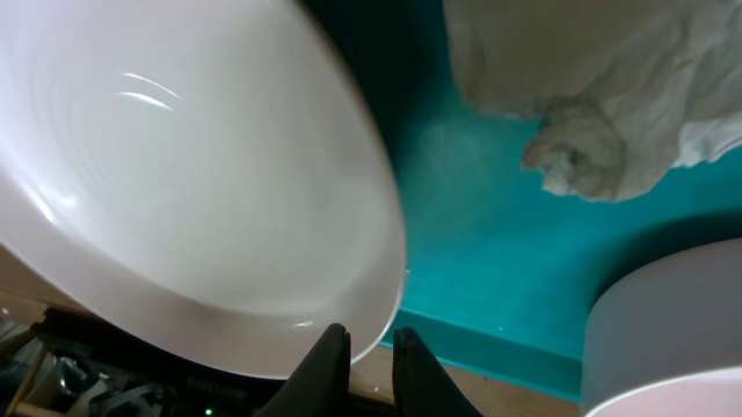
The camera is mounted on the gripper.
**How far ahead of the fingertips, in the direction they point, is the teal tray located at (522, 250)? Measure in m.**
approximately 0.050 m

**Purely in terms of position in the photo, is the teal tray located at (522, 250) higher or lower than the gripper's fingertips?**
higher

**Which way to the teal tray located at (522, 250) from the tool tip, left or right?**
right

